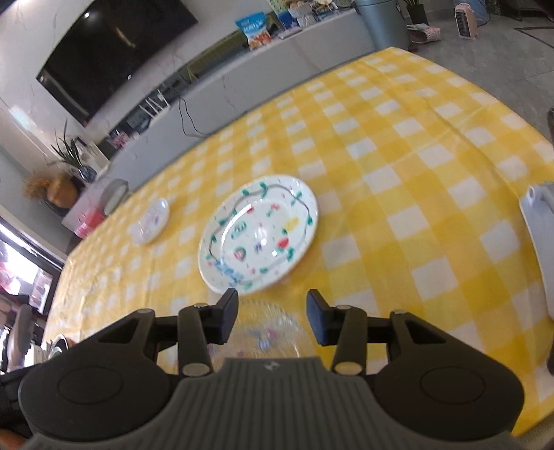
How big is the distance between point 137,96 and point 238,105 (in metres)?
0.80

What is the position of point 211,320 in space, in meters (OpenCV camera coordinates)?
(-0.024, 0.033, 0.094)

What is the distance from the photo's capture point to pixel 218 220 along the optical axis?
311 millimetres

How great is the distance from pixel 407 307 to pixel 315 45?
62.72 inches

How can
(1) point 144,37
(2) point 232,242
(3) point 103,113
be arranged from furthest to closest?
(3) point 103,113 > (1) point 144,37 > (2) point 232,242

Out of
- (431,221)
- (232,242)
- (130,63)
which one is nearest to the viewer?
(431,221)

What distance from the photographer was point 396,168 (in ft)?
0.76

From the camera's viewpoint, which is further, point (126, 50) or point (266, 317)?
point (126, 50)

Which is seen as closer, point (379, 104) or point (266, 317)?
point (266, 317)

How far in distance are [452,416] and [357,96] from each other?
394 millimetres

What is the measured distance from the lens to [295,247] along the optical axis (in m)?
0.23

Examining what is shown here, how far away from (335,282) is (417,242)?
75 mm

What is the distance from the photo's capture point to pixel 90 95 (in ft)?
4.41

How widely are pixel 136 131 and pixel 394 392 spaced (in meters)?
2.17

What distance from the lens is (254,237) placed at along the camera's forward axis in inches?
10.63

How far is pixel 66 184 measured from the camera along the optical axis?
6.081ft

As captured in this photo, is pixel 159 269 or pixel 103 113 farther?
pixel 103 113

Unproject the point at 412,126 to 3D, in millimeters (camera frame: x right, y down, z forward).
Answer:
(160, -122, 246)

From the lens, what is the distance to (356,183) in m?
0.25

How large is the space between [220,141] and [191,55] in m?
1.46

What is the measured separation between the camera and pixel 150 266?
0.36 meters

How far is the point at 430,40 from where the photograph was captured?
1.00 metres

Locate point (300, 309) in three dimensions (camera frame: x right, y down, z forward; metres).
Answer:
(0.022, 0.062, 0.203)
